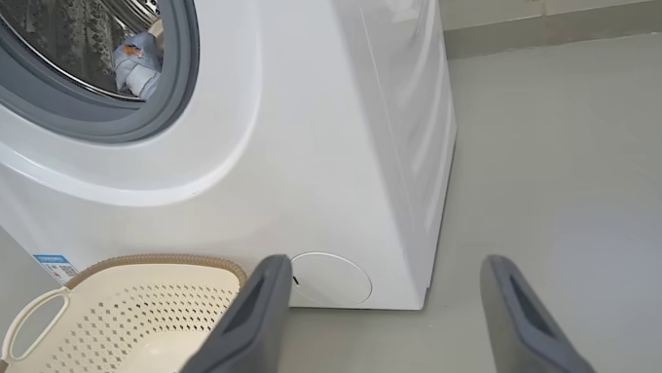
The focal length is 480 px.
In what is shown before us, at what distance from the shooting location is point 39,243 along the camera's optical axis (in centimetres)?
69.4

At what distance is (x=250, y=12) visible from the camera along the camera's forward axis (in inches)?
15.11

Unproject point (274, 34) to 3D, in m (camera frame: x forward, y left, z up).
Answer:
(0.377, 0.044, 0.118)

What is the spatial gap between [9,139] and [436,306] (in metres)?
0.544

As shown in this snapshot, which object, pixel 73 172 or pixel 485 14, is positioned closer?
pixel 73 172

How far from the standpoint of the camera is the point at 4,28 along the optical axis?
0.556 m

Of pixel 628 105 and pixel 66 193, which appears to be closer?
pixel 66 193

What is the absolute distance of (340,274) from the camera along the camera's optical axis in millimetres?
558

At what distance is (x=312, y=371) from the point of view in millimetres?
565

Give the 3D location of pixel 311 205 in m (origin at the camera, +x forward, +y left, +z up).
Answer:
(0.493, 0.020, -0.019)

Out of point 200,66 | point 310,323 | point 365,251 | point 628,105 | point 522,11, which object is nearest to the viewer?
point 200,66

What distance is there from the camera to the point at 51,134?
560 millimetres

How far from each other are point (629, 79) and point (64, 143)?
867 millimetres

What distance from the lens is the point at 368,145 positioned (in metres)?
0.422

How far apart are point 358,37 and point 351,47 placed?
1.9cm

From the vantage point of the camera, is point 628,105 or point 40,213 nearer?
point 40,213

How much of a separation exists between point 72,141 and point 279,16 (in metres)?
0.327

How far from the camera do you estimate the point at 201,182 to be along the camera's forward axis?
52.9 centimetres

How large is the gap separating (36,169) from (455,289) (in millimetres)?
526

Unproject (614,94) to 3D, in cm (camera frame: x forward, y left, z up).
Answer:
(77.7, -48.2, 15.6)

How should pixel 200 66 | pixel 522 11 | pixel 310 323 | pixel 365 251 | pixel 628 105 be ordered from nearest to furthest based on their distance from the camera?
pixel 200 66 → pixel 365 251 → pixel 310 323 → pixel 628 105 → pixel 522 11

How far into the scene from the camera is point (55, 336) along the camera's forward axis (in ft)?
1.986

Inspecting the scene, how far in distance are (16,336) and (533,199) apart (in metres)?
0.677
